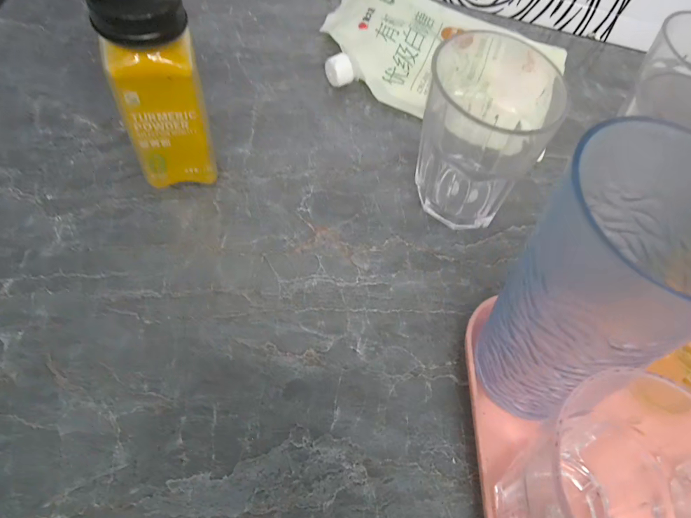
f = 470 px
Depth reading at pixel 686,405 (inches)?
6.8

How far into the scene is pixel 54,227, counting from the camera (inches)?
12.0

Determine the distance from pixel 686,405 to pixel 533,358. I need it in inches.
2.5

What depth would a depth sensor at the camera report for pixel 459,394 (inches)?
10.4

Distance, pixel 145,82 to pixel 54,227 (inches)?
4.1

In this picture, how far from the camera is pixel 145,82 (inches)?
10.4

